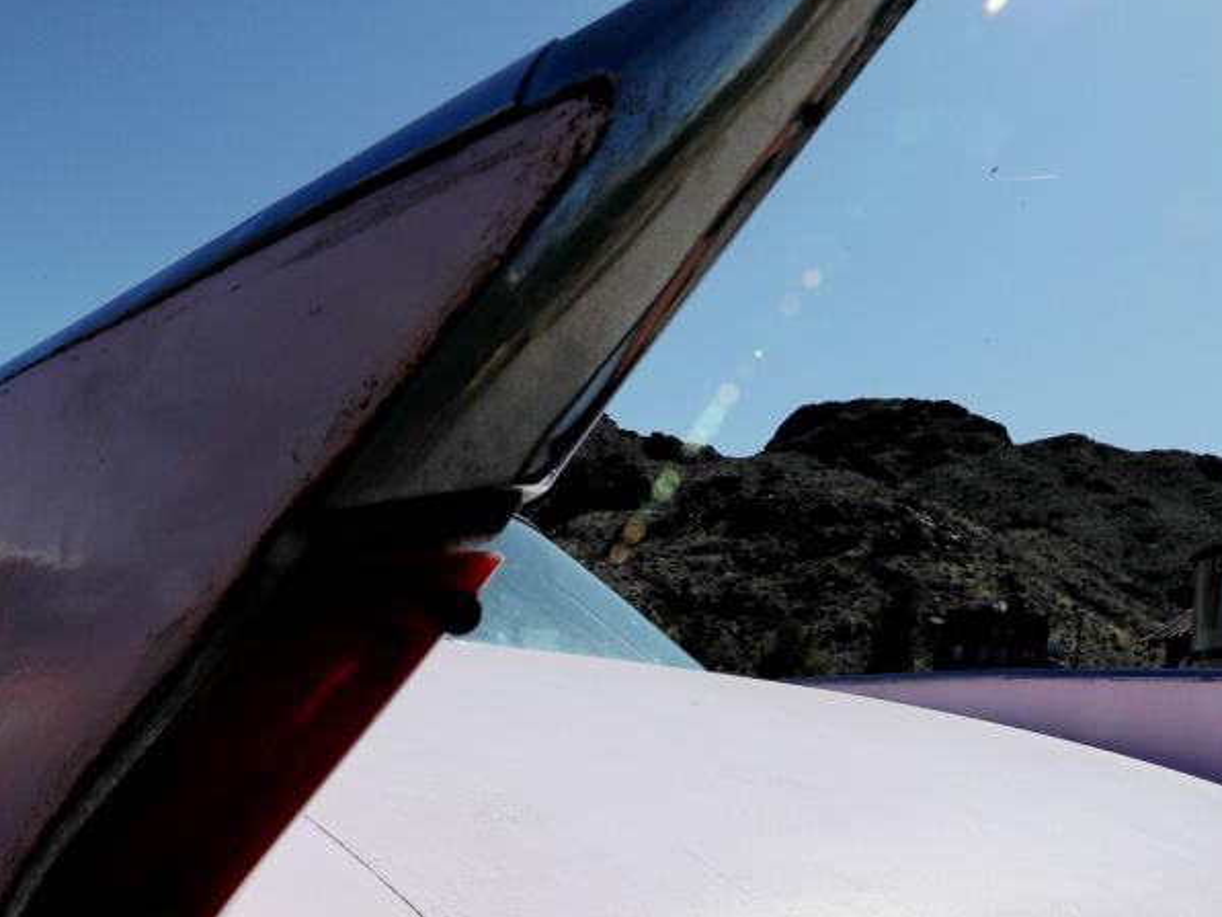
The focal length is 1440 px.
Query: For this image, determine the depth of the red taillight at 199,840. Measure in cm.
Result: 77.4 cm
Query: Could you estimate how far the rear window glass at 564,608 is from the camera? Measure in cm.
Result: 214.5 cm
